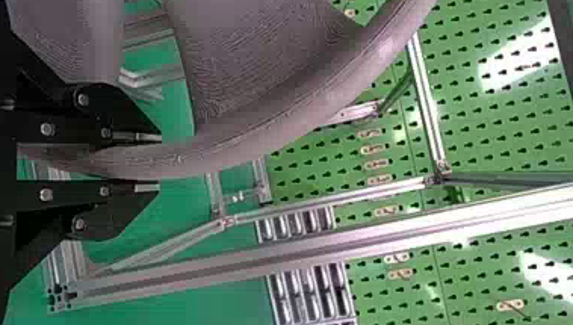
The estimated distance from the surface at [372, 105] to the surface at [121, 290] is 35.5 inches.
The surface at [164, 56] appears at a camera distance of 23.1 inches.
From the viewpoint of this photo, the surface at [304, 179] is 41.7 inches away.
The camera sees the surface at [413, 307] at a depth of 39.8 inches.
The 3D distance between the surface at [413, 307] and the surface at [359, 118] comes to 24.3 inches.
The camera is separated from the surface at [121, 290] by 9.5 inches.
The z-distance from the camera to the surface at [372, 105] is 39.7 inches.
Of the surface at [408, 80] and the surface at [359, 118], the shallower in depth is the surface at [408, 80].
